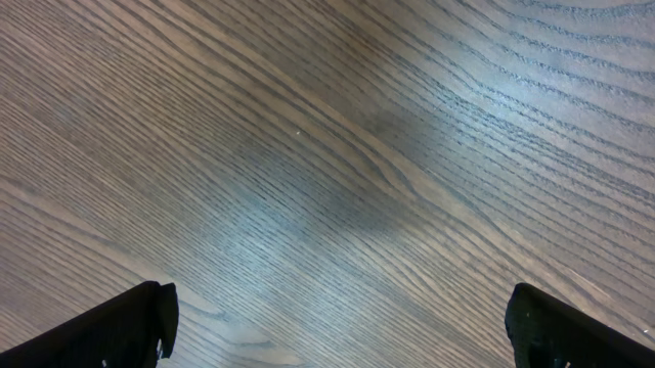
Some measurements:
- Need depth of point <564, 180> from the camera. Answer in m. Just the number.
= 0.175
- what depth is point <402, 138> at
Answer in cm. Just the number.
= 18.0
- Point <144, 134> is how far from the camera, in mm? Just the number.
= 200
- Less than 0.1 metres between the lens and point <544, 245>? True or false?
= False
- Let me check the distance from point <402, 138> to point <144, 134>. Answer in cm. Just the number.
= 15.3
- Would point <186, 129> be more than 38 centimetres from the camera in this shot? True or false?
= False
